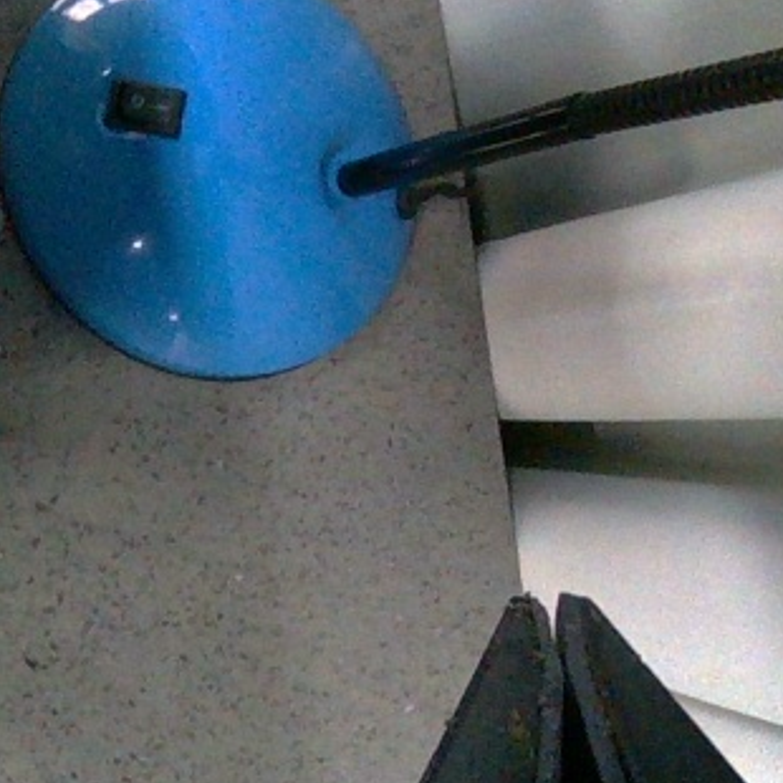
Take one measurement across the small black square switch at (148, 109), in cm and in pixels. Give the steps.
Actual size ≈ 2.1 cm
Edges: (107, 102), (184, 116)
Apparent size = √((184 − 107)² + (116 − 102)²) = 78 px
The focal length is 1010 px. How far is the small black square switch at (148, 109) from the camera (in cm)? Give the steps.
Distance = focal length × actual size ÷ apparent size = 1010 × 2.1 ÷ 78 = 27.2 cm
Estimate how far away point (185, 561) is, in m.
0.33
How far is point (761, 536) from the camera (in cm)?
30.9
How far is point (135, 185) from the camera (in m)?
0.30
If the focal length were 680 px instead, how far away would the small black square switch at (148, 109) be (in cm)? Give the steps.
Distance = focal length × actual size ÷ apparent size = 680 × 2.1 ÷ 78 = 18.3 cm
